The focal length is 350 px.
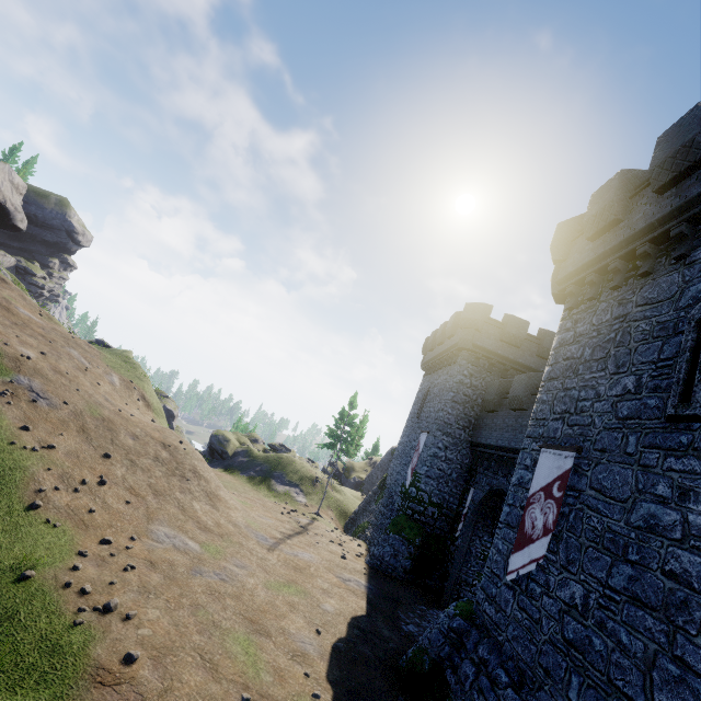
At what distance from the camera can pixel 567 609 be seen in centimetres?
765

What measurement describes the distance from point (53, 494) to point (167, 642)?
6678 mm

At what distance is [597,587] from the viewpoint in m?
7.19

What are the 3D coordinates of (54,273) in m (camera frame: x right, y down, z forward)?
(-62.76, -16.36, 74.25)

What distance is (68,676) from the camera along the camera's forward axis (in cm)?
688

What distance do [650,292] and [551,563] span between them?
24.1 feet

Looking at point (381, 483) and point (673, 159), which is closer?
point (673, 159)

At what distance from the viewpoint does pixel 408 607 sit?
1609 cm

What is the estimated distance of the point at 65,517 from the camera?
11117 mm

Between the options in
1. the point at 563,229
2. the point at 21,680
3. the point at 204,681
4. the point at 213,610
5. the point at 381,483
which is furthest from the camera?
the point at 381,483

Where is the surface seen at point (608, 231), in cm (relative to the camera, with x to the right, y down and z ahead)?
(836, -385, 1136)

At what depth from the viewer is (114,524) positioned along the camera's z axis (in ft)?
40.1

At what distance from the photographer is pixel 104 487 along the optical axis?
13.5 metres

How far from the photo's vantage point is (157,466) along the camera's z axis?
16.9 metres

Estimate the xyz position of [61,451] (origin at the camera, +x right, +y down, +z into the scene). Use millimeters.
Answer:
(-11187, 3927, 13586)

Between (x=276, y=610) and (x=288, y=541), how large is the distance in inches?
271

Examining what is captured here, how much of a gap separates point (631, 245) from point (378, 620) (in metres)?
15.6

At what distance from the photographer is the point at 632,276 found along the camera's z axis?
396 inches

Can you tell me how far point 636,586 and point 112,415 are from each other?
70.1 ft

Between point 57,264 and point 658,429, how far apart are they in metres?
97.9

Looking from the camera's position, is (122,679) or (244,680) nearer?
(122,679)

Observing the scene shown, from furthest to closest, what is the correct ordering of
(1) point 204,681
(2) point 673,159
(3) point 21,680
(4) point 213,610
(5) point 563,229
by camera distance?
(5) point 563,229 > (4) point 213,610 > (2) point 673,159 > (1) point 204,681 > (3) point 21,680
